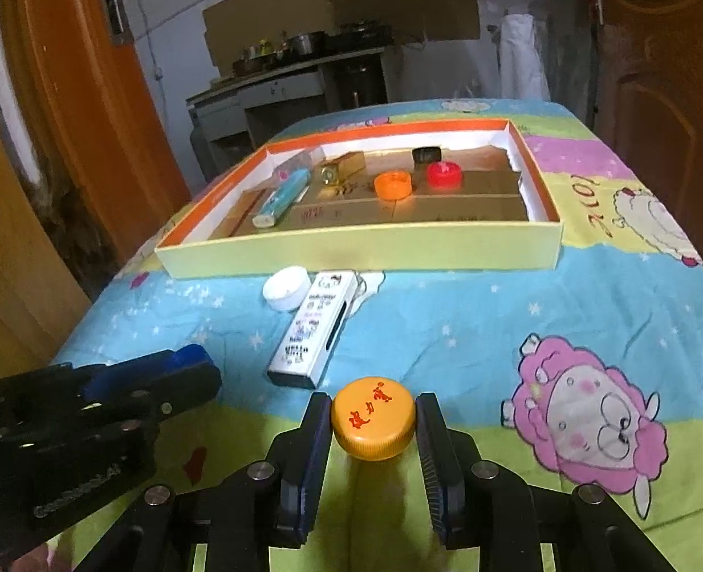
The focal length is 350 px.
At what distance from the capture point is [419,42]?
174.3 cm

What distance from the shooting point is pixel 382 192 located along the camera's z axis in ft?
0.93

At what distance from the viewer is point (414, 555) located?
9.7 cm

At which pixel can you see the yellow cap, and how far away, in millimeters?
(374, 425), 108 millimeters

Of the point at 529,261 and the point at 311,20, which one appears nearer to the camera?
the point at 529,261

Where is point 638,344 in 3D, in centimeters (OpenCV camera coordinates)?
(14.6, 2.7, 13.5)

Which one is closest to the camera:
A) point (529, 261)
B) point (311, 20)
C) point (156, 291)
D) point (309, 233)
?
point (529, 261)

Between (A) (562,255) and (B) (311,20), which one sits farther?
(B) (311,20)

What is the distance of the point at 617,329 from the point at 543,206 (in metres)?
0.10

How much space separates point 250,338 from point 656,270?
266 mm

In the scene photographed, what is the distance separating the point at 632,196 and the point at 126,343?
444 mm

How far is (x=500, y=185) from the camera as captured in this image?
26.9cm

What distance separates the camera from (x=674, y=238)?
7.30 inches

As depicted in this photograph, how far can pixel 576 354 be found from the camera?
14.2cm

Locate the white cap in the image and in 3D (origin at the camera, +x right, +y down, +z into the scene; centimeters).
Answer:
(287,287), at (-4.0, 0.1, 21.5)

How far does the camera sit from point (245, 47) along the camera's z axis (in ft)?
6.44

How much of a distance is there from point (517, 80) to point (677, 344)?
1.50 meters

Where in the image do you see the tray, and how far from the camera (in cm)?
(359,255), 21.8 cm

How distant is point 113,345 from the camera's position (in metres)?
0.23

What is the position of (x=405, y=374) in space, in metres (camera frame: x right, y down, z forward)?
(0.025, 0.041, 0.160)
